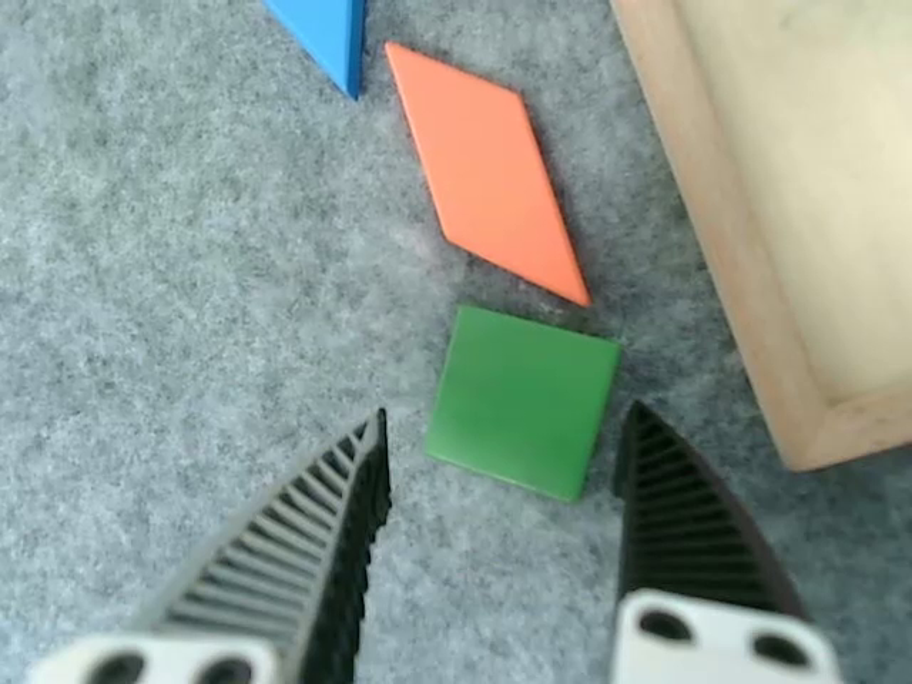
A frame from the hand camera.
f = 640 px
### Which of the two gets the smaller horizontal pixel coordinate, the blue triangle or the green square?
the blue triangle

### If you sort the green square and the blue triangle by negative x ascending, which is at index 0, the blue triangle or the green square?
the green square

